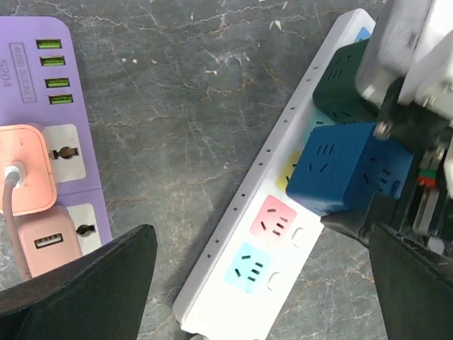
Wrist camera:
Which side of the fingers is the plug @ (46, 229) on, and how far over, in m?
Left by 0.107 metres.

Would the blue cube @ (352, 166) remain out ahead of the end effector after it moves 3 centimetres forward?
Yep.

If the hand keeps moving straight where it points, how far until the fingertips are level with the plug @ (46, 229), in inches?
0.8 inches.

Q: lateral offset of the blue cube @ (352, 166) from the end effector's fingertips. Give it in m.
Right by 0.056 metres.

